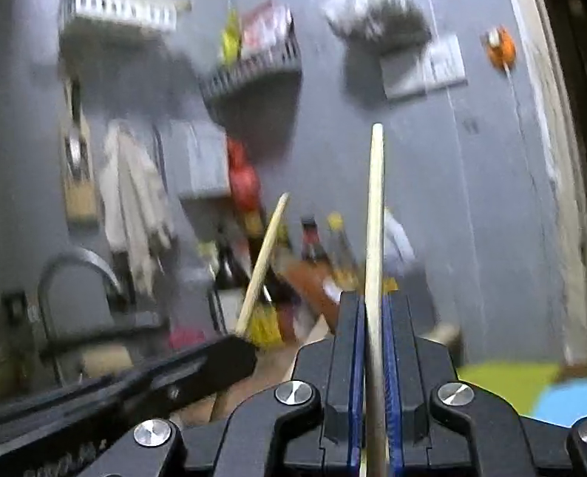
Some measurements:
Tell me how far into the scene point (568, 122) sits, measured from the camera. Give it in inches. 26.0 in
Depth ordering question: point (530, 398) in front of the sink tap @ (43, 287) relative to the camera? yes
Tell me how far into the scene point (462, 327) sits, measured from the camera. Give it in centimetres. 82.6 cm
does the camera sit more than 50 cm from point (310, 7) yes
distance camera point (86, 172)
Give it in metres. 0.853 m
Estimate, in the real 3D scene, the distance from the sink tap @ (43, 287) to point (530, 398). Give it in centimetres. 70.9 cm
